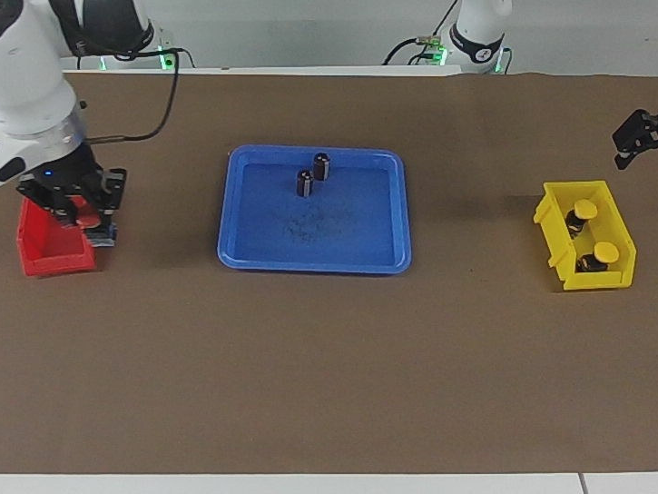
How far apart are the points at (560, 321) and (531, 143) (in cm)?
37.7
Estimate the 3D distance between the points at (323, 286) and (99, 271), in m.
0.384
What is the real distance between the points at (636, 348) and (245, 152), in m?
0.749
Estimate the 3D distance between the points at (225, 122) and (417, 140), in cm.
39.8
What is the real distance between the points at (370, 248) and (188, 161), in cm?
39.6
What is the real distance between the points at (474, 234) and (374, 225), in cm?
18.2
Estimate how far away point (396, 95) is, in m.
1.212
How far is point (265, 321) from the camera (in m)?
0.907
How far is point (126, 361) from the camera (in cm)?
86.7
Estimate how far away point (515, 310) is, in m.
0.925
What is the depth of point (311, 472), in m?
0.780
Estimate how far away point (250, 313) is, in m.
0.917
